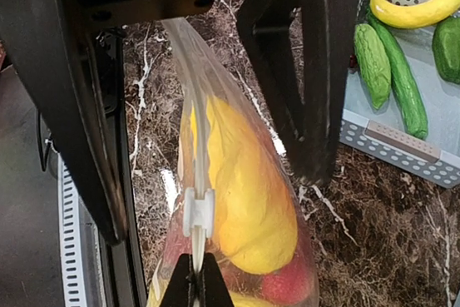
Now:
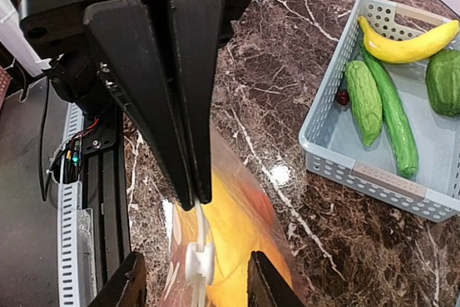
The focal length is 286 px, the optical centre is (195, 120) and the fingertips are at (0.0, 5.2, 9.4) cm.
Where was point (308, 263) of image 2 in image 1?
[320, 227]
